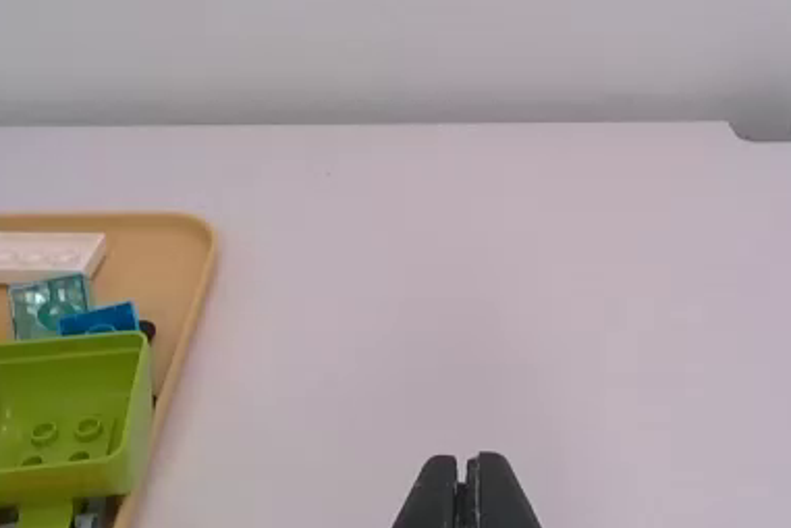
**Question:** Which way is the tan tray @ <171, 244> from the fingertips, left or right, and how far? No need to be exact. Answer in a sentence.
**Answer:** Measured left/right from the fingertips, the tan tray @ <171, 244> sits 16 cm left.

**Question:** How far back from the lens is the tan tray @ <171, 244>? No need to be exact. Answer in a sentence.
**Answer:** From where the picture was taken, the tan tray @ <171, 244> is about 44 cm away.

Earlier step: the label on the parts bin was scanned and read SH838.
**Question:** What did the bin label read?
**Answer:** It read SH838.

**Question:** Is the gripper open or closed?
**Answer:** The gripper looks closed, with its two dark fingertips together.

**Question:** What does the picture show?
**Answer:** A dark gripper is over a pale, mostly empty surface, with a tray of colourful toy building pieces at the left.

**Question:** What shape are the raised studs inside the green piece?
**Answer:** The studs are round.

